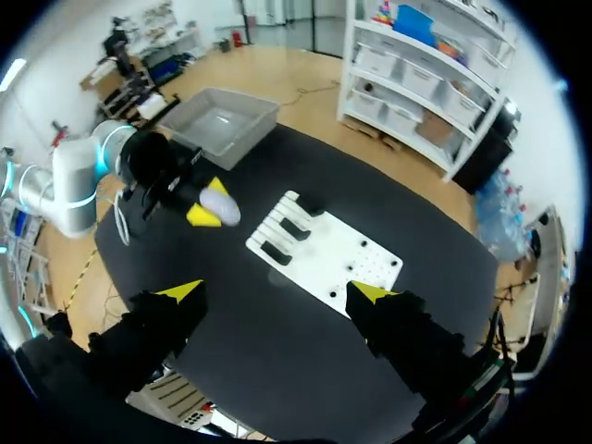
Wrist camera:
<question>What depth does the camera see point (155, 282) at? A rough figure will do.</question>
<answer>363 millimeters</answer>
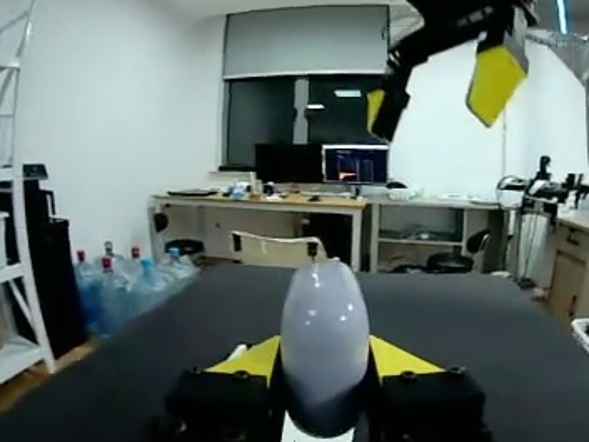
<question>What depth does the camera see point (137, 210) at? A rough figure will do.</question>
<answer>2493 millimeters</answer>
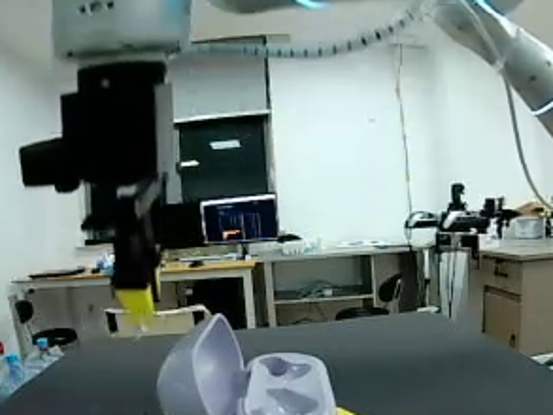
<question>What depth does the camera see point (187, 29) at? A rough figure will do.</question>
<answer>238 millimeters</answer>
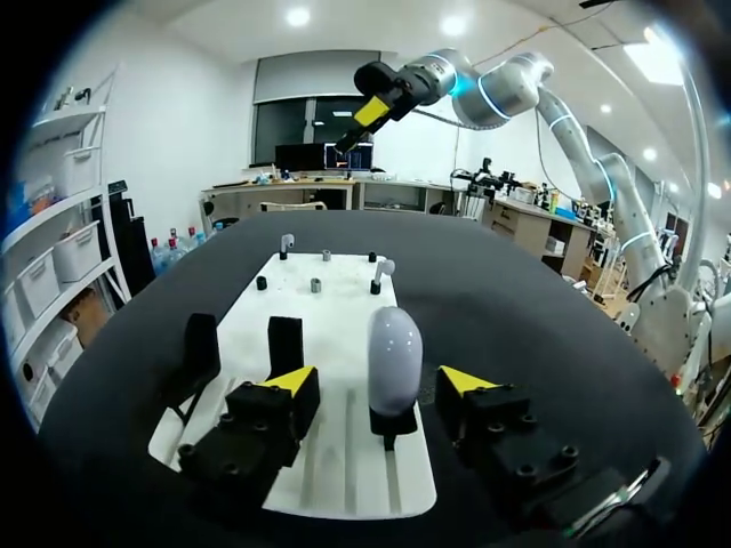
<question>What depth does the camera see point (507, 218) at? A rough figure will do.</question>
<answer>1687 millimeters</answer>
